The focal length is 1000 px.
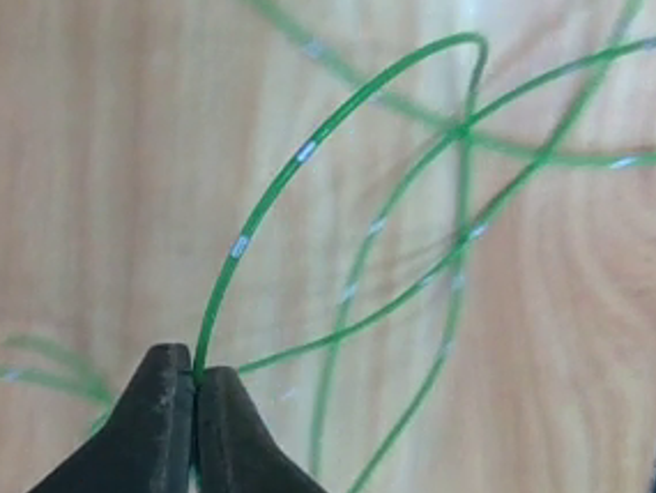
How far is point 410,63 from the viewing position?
0.193m

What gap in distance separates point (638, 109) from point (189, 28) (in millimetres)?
87

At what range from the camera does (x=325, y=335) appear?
0.715 feet

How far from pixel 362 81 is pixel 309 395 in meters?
0.073

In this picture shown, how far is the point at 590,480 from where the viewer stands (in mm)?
236

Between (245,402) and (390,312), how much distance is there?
0.099 meters

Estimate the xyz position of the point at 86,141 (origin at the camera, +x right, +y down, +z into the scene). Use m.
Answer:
(-0.050, -0.021, 0.198)

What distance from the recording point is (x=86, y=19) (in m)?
0.187

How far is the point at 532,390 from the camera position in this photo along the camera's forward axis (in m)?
0.225

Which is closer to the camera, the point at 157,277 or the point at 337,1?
the point at 337,1

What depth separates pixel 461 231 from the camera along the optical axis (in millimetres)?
208

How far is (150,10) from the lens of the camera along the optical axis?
187mm

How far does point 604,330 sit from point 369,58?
3.06 inches

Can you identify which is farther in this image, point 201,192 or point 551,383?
point 551,383

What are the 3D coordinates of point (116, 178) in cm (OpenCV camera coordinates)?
(-4.4, -1.4, 20.2)

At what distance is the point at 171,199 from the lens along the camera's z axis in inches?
8.02

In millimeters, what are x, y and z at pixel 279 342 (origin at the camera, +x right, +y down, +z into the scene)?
(-11, 21, 219)

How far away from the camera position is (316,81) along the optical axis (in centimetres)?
19.4

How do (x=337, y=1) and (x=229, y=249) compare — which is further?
(x=229, y=249)

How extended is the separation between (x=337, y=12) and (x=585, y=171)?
59mm

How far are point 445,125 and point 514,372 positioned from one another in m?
0.059
